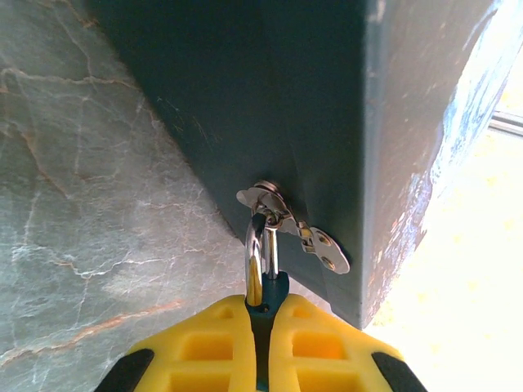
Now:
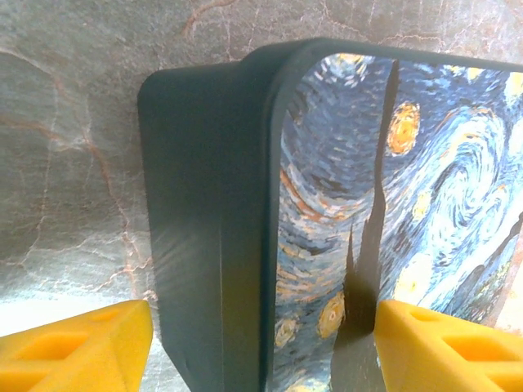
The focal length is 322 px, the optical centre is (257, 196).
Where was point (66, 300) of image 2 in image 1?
out of view
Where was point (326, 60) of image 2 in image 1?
out of view
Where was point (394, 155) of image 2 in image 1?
out of view
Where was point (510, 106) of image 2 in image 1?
out of view
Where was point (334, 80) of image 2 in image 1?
out of view
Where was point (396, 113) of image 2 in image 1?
out of view
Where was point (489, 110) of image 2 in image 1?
out of view
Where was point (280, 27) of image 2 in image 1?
out of view
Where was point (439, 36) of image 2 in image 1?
out of view
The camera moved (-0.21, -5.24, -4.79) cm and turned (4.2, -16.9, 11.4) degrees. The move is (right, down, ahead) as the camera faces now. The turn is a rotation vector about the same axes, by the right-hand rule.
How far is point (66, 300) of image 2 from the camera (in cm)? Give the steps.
Match in image 1: out of view, so can't triangulate
Estimated depth ≈ 11.1 cm
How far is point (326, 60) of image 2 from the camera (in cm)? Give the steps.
Match in image 1: out of view, so can't triangulate
Estimated depth ≈ 5.6 cm
